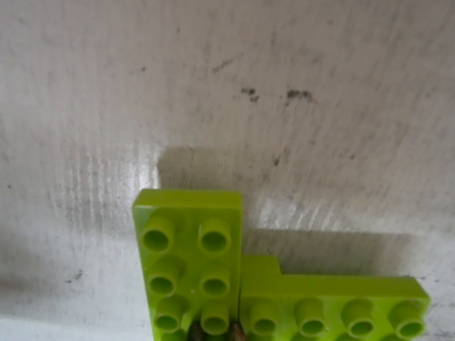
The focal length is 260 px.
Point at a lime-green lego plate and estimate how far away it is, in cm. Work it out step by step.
Position in the image: (346, 318)
Opposite edges: (240, 305), (423, 329)
Size in the image = √((423 - 240)² + (329 - 305)²) = 185 px
True size ≈ 6.7 cm
Depth = focal length × true size / size in the image = 260 × 6.7 / 185 = 9.4 cm
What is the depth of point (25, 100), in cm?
8.0
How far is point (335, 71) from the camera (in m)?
0.078
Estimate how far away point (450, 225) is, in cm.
10.2
